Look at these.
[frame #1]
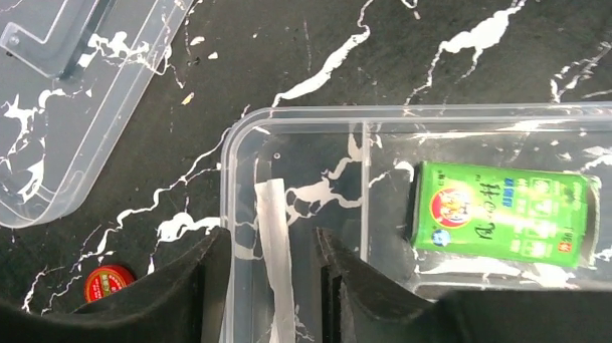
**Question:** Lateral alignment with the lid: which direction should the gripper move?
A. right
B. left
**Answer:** B. left

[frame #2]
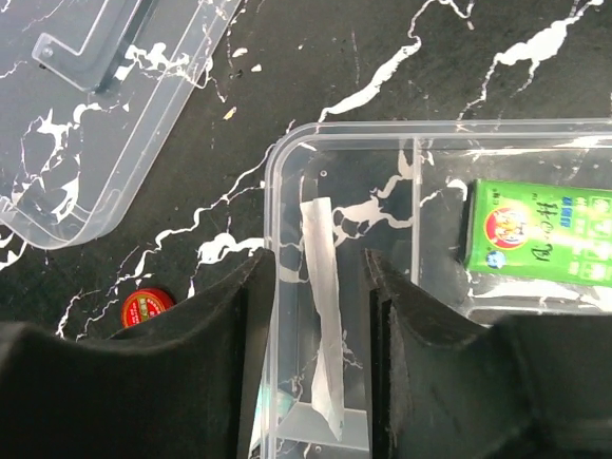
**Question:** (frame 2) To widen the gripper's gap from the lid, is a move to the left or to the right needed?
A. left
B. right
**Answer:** B. right

